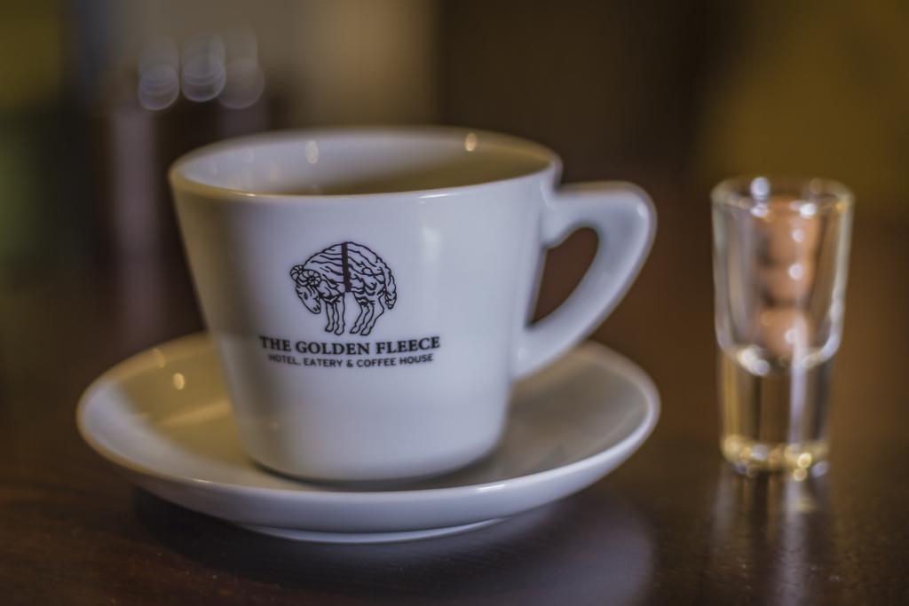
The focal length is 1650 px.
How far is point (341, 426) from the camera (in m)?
0.404
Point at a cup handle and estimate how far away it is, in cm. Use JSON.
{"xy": [605, 269], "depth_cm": 43.8}
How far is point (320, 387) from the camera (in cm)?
40.0
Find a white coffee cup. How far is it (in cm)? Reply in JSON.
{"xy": [388, 287], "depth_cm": 38.9}
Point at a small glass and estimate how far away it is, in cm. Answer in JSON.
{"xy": [778, 315], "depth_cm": 43.6}
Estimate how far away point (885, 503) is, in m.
0.411
